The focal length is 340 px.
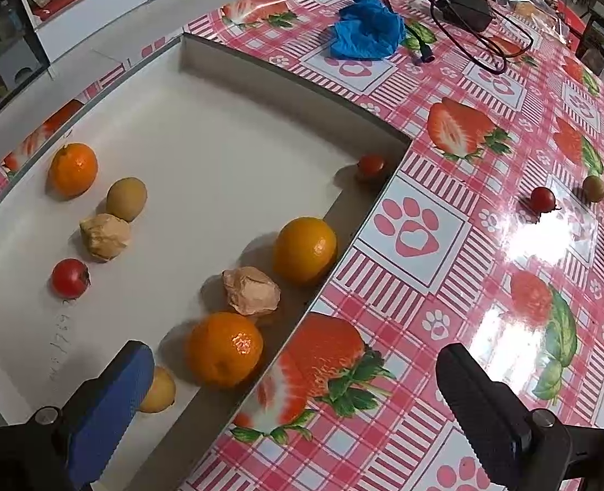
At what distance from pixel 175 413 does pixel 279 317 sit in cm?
7.8

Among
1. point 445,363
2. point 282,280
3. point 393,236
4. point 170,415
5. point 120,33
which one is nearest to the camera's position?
point 445,363

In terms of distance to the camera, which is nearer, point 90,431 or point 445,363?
point 90,431

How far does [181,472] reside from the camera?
5.58 inches

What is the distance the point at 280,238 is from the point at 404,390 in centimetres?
10.9

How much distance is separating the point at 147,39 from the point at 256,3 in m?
1.138

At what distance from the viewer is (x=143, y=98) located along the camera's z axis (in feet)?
0.781

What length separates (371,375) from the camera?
0.175m

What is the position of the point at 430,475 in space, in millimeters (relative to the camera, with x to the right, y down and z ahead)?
(74, 130, 151)

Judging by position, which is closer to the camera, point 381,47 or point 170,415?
point 170,415

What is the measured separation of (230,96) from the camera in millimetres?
247

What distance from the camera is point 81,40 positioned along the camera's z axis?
40.81 inches

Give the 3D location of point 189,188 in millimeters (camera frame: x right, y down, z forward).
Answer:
(-73, -37, 210)

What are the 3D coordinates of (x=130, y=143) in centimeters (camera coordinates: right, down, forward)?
(-12.6, -7.6, 22.2)

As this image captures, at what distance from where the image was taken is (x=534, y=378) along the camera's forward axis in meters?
0.177

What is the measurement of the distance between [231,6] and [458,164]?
26.2cm

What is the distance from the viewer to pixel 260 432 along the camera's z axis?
6.22 inches

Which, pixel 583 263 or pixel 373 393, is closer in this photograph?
pixel 373 393

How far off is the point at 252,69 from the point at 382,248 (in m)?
0.161

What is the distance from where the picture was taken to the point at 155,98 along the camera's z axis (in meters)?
0.242

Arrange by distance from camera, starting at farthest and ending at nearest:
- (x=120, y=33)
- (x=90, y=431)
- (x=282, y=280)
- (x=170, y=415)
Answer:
(x=120, y=33) → (x=282, y=280) → (x=170, y=415) → (x=90, y=431)

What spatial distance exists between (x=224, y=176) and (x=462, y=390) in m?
0.185

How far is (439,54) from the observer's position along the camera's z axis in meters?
0.311
